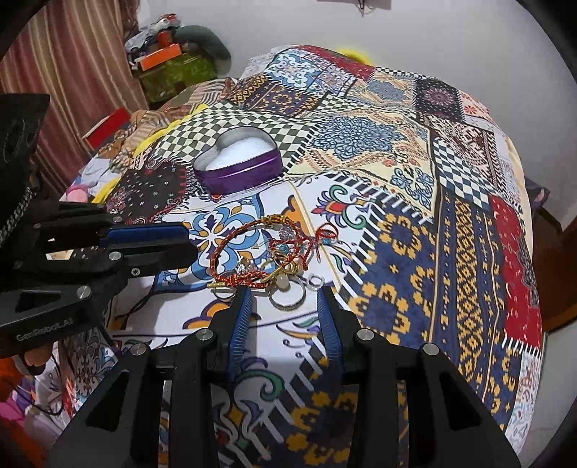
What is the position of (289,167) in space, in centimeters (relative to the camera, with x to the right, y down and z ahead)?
(0.9, -8.2, 24.9)

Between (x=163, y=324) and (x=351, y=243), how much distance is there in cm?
13.1

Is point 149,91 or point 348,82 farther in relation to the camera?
point 149,91

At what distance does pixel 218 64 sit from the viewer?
1.286 m

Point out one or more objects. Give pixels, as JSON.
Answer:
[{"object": "silver ring", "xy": [286, 300]}, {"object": "red-and-gold braided bracelet", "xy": [230, 247]}, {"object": "striped curtain", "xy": [71, 71]}]

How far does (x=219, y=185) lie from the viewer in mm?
228

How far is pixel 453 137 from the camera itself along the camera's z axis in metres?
0.317

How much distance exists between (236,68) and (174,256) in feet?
5.740

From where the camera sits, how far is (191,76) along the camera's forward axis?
1.154 m

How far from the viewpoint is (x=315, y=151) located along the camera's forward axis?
0.845 ft

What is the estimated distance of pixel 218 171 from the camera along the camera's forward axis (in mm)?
214

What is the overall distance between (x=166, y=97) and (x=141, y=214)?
1.551m

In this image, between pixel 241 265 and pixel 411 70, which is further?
pixel 411 70

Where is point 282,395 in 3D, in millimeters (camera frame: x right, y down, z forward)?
(1, 71, 83)

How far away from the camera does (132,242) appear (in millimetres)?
108

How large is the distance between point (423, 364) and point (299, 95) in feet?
1.658

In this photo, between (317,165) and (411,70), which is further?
(411,70)

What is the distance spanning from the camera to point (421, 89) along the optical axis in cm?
44.2
